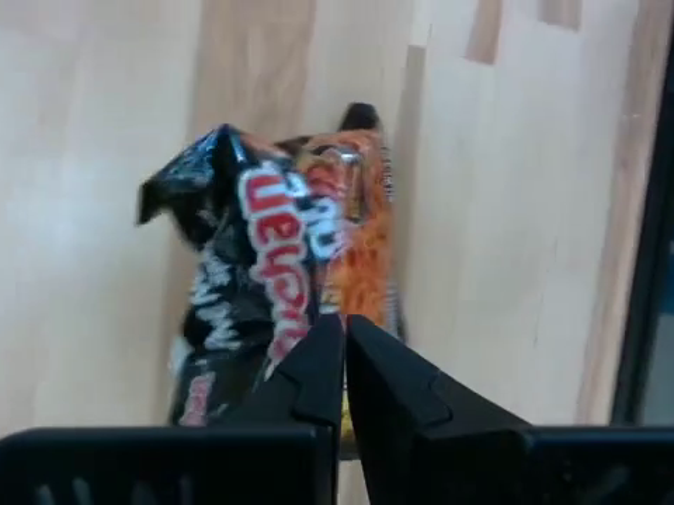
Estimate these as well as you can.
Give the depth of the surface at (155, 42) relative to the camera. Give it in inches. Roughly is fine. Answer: 7
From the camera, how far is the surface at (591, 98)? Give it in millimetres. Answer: 243
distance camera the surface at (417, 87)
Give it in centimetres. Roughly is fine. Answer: 21
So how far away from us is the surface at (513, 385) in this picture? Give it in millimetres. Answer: 236
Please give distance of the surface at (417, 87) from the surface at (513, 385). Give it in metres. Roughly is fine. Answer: 0.15
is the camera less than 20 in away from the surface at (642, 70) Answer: Yep
